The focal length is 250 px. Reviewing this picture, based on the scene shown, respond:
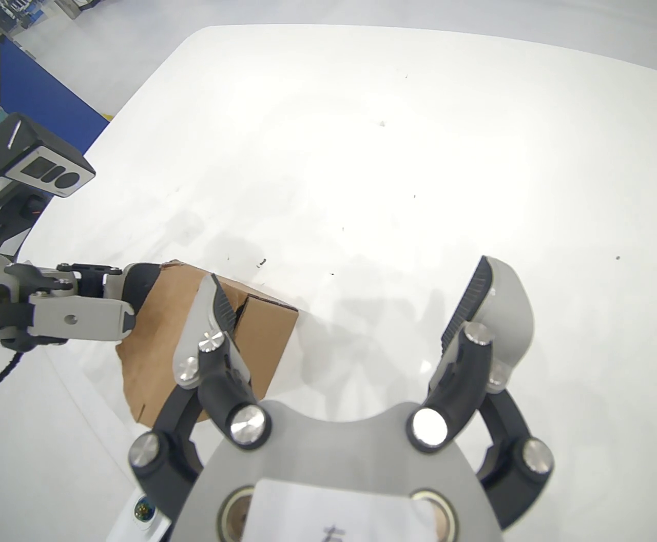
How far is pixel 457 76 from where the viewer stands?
0.285 m

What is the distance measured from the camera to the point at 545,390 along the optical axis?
0.546 feet

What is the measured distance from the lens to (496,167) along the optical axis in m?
0.234

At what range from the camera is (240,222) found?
0.276m

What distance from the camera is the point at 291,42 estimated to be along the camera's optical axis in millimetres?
385

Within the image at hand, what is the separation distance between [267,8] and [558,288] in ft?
8.998

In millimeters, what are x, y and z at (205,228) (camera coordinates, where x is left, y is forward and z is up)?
(154, 285, 46)

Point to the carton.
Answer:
[159,349]

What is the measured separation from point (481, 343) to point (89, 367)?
0.381 meters

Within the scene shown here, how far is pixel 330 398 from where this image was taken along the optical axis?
19.6cm

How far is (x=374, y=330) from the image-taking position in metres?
0.206

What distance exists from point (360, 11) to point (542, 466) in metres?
2.216

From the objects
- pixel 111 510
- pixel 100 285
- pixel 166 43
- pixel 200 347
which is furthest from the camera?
pixel 166 43

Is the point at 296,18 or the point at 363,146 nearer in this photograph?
the point at 363,146

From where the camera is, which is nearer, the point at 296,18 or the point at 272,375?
the point at 272,375

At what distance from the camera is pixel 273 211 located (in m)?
0.272

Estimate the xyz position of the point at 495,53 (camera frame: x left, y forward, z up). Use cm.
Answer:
(-19.3, 28.3, 26.4)

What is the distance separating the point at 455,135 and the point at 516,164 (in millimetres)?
67
